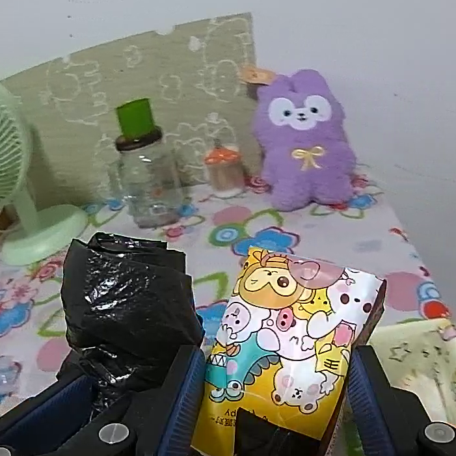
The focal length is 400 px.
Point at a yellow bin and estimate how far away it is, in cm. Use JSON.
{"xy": [449, 370], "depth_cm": 21.4}
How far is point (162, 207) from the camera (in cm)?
56.9
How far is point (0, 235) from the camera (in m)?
0.679
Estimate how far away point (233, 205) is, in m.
0.612
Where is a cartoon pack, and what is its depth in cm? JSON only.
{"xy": [289, 350], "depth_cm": 11.7}
